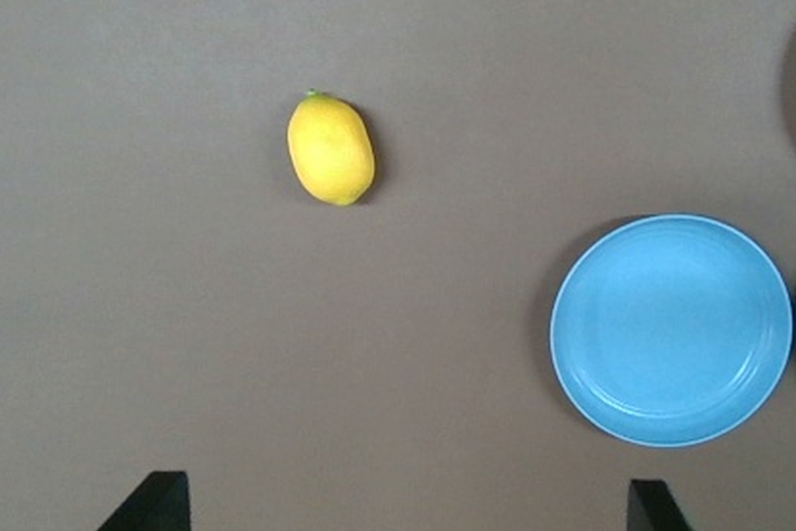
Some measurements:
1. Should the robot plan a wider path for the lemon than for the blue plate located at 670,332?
no
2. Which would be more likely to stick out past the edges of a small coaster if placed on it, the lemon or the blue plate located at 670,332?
the blue plate
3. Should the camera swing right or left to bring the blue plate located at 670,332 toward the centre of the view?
right
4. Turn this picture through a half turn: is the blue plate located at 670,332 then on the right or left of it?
left
